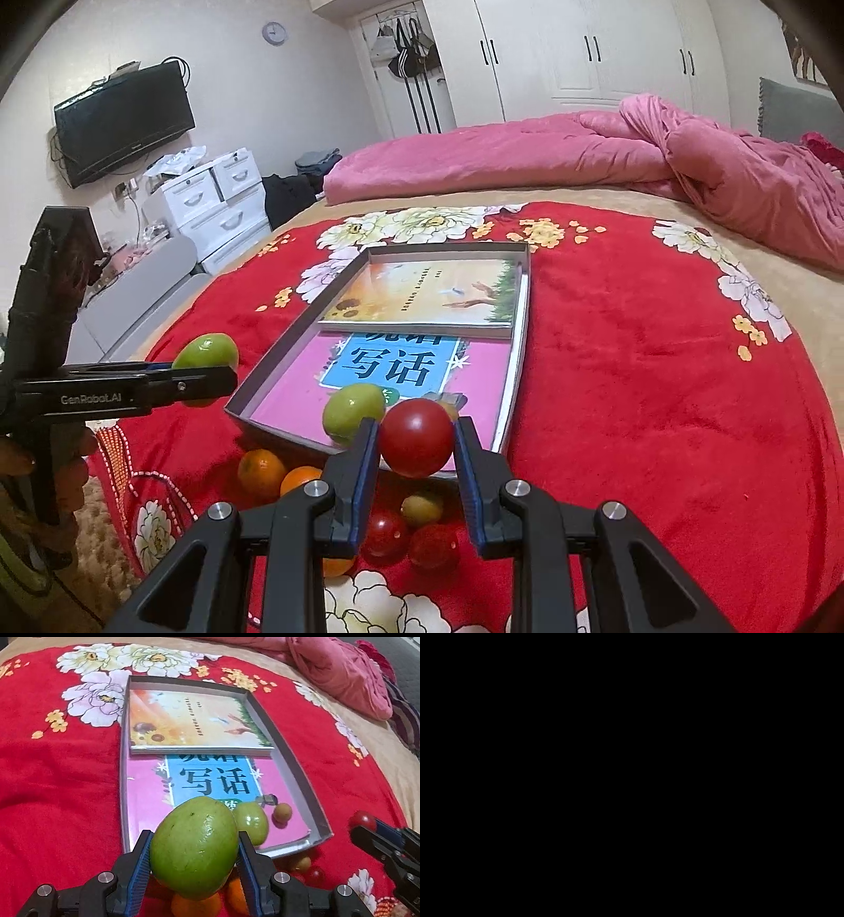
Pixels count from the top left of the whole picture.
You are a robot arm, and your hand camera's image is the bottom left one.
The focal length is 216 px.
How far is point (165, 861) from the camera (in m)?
0.091
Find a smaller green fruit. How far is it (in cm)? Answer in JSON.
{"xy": [252, 822], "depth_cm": 19.2}
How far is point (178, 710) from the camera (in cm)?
31.4
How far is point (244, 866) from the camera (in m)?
0.092
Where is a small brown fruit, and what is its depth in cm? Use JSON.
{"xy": [281, 813], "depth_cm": 23.3}
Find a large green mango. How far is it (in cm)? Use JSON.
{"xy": [196, 847], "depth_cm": 9.0}
